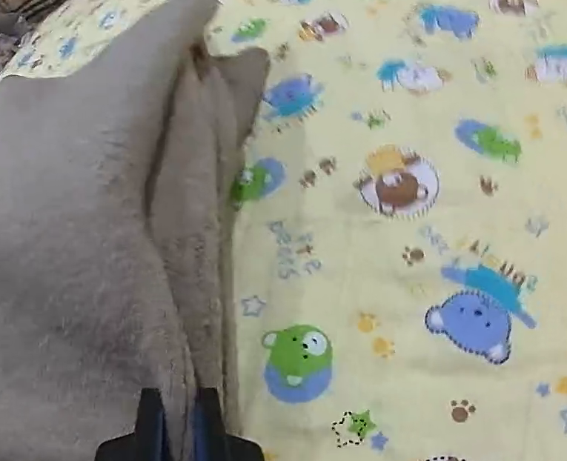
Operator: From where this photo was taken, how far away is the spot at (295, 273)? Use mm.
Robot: 161
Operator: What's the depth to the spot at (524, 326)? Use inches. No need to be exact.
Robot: 5
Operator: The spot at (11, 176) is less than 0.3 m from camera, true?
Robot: Yes
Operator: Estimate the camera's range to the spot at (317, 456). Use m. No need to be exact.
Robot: 0.12
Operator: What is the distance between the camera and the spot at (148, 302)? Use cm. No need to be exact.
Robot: 11
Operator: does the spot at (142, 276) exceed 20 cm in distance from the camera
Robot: No
